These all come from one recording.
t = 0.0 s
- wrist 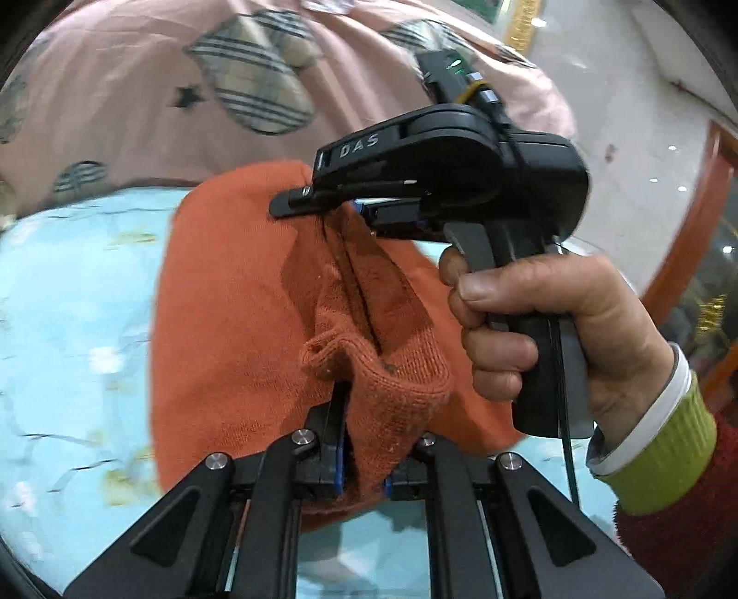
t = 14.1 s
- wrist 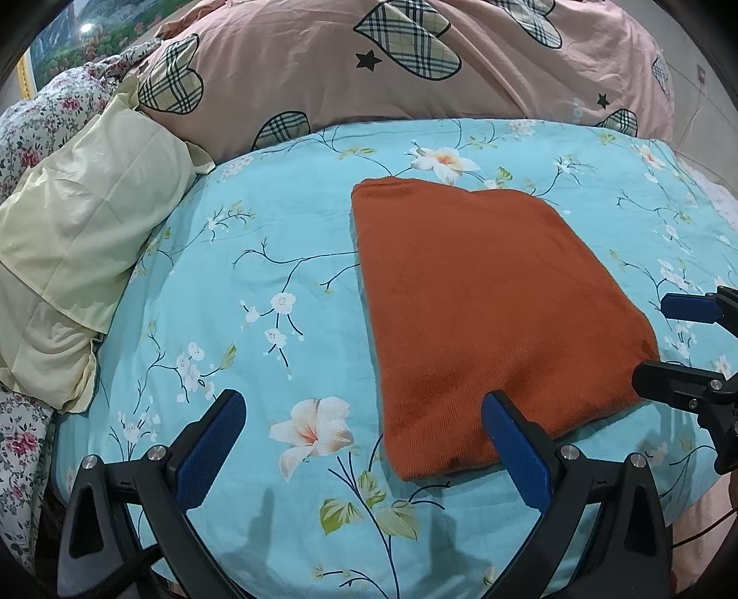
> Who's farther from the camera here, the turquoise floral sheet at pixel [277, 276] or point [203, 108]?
point [203, 108]
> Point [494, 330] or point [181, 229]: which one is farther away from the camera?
point [181, 229]
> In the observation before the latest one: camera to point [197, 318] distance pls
14.1 centimetres
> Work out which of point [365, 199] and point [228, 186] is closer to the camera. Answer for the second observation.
point [365, 199]
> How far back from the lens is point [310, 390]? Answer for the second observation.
21.8 centimetres
